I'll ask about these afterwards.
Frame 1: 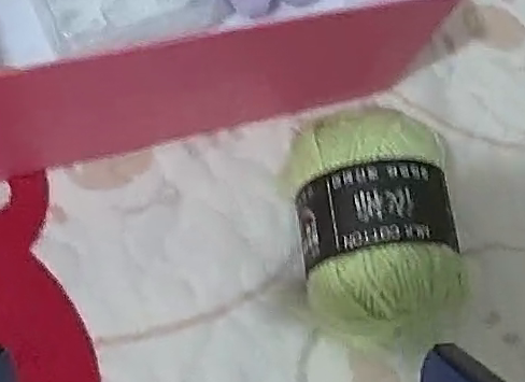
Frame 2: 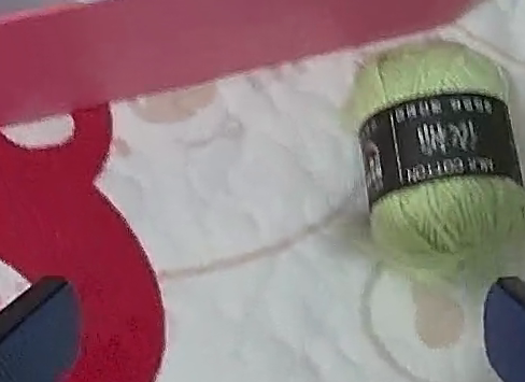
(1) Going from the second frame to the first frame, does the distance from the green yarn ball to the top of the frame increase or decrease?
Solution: increase
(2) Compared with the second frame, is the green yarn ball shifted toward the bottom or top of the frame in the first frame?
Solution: bottom
